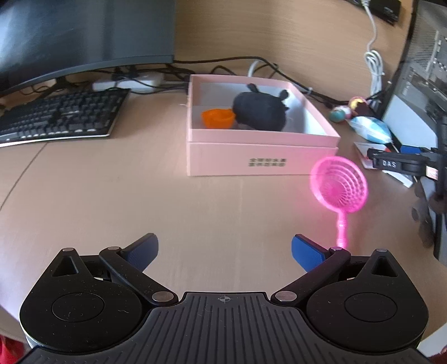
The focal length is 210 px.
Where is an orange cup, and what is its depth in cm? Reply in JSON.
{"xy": [218, 118], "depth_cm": 31.1}
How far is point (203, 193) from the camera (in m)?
0.25
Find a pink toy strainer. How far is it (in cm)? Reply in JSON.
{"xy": [339, 186], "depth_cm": 26.3}
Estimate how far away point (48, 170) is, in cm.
24.7
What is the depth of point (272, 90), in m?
0.38
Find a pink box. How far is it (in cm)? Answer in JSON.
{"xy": [251, 160], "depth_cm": 25.6}
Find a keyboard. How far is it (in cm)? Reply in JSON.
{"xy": [55, 117], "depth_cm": 28.8}
